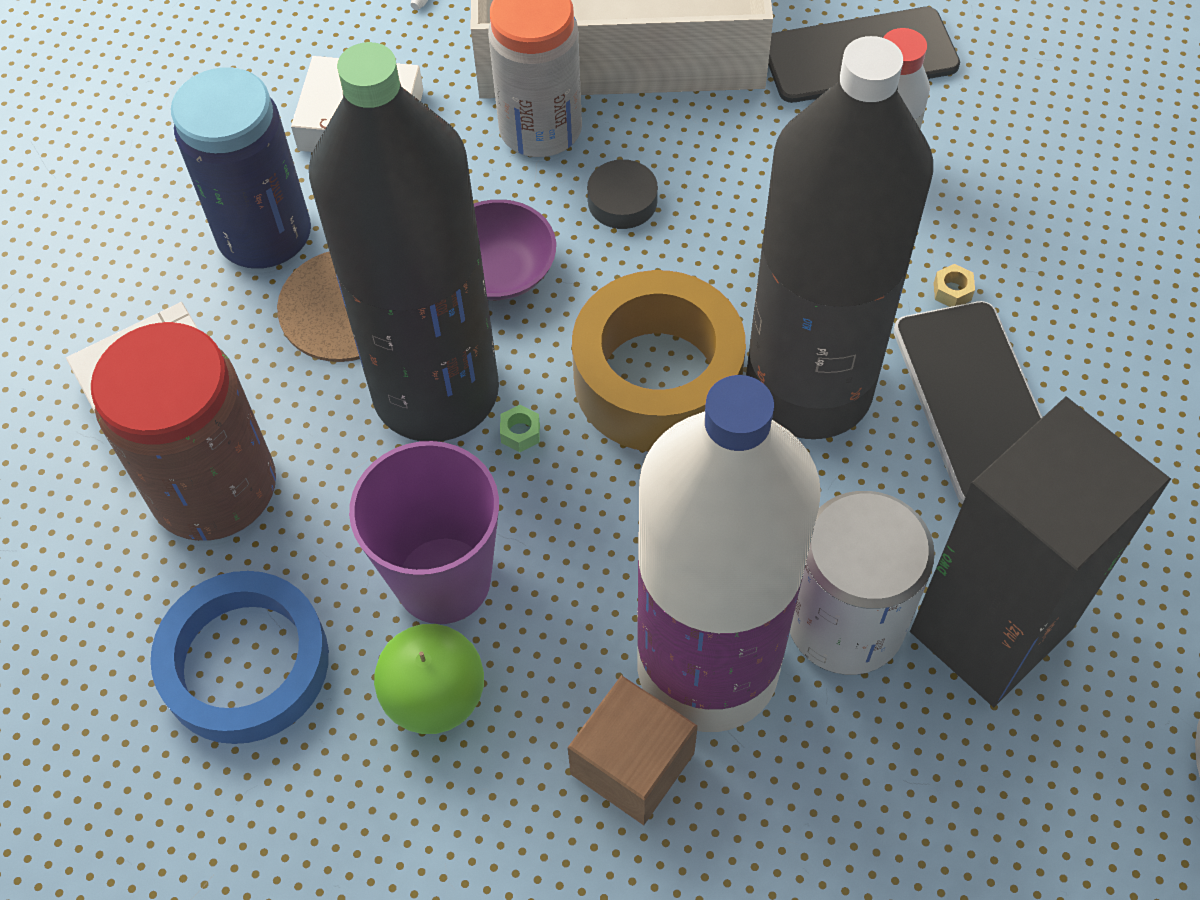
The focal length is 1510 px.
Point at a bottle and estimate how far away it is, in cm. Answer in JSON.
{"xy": [406, 251], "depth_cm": 83.6}
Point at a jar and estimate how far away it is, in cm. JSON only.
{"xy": [183, 430], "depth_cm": 87.1}
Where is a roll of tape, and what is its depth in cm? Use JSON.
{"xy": [644, 315], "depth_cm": 103.8}
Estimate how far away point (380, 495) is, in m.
0.912
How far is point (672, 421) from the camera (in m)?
0.978
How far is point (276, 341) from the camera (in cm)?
106.1
